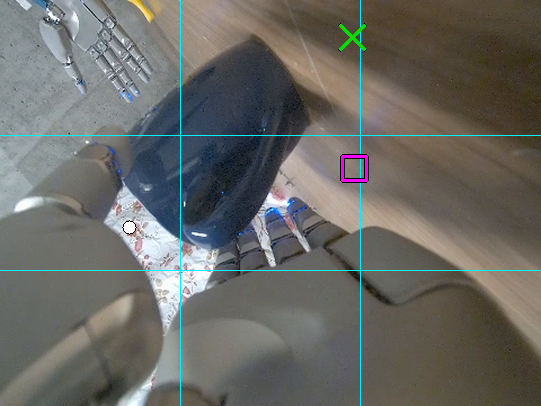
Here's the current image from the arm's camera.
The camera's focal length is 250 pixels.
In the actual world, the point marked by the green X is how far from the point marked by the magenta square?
Around 8.1 cm, point to point.
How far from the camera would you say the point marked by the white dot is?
Maybe 83.2 cm.
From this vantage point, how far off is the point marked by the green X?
Around 8.8 cm.
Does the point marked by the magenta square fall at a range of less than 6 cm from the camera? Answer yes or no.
No
